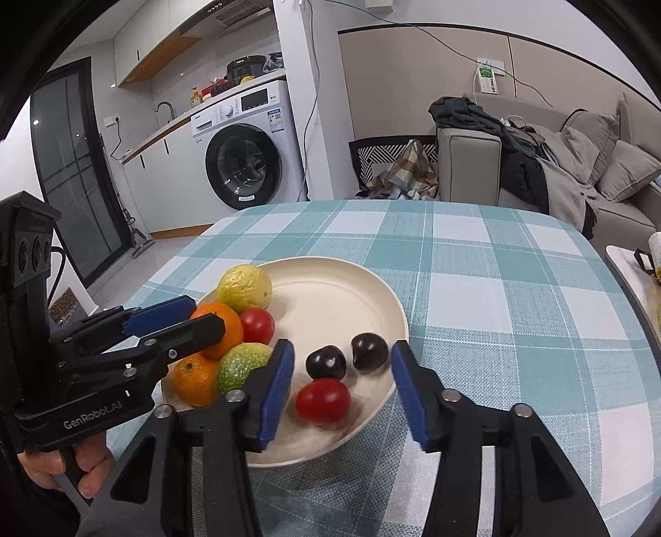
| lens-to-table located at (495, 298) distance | 0.206 meters |
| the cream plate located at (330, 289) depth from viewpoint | 0.237 meters |
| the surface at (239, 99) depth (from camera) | 0.888 meters |
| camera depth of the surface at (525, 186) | 0.641 meters |
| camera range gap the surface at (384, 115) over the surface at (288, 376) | 1.163 meters |
